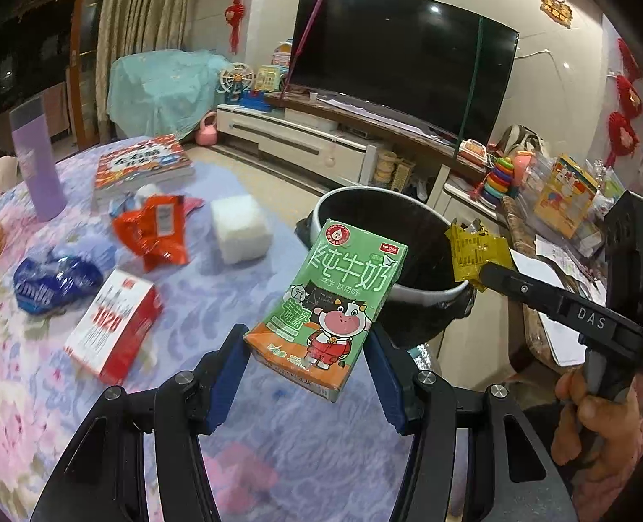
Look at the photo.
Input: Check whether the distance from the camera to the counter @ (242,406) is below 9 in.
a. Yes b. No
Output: a
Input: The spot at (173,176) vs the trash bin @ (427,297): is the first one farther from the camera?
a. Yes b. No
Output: a
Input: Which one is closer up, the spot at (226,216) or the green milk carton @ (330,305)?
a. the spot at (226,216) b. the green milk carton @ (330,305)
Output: b
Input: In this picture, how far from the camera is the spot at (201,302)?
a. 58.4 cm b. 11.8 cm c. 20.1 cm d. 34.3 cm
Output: c
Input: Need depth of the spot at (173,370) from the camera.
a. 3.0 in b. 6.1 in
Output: b
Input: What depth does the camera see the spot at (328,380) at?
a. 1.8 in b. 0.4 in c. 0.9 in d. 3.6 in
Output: d
